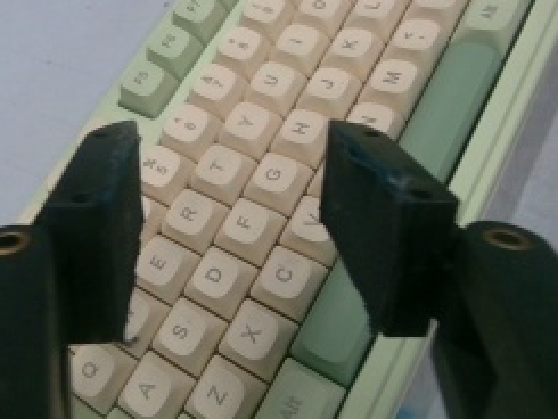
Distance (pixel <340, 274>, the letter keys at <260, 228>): 2.7 cm
